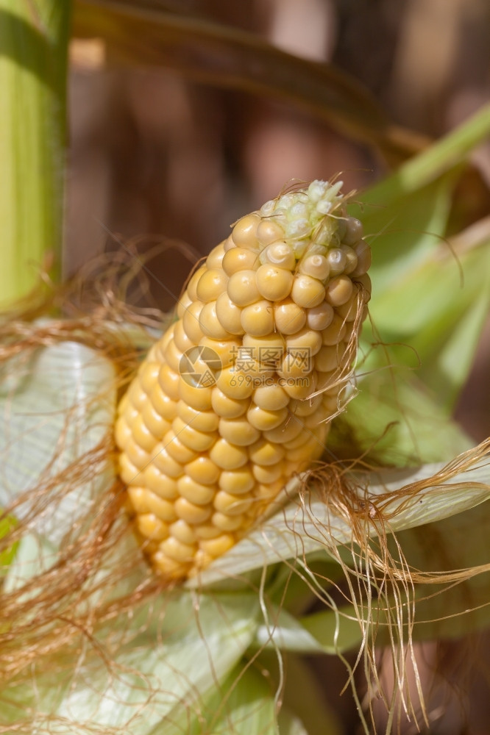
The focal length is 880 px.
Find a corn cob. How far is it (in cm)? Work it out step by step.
Position in the image: (245, 378)
Edges: (154, 563), (336, 184)
Size in the image = sqrt((336 - 154)^2 + (563 - 184)^2) = 420 px
Physical size: about 9.5 cm
Distance = focal length * physical size / size in the image = 880 * 9.5 / 420 = 19.9 cm
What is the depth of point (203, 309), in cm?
19.5
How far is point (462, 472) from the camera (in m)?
0.207
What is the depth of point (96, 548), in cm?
24.1
